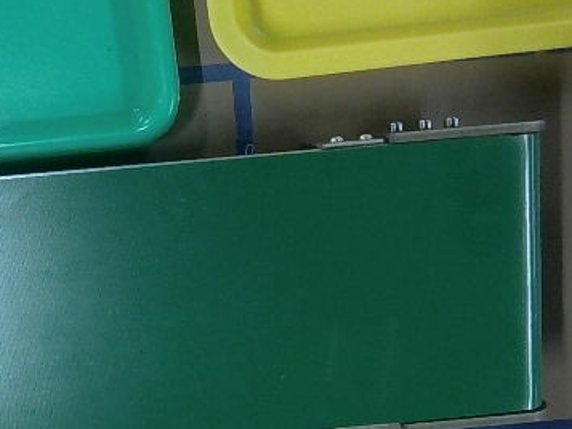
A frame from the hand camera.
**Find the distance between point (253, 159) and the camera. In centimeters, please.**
Approx. 37.4 centimeters

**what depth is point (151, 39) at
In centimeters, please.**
Approx. 41.2 centimeters

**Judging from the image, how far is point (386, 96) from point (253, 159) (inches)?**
Approx. 4.4 inches

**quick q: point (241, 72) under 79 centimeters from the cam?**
Yes

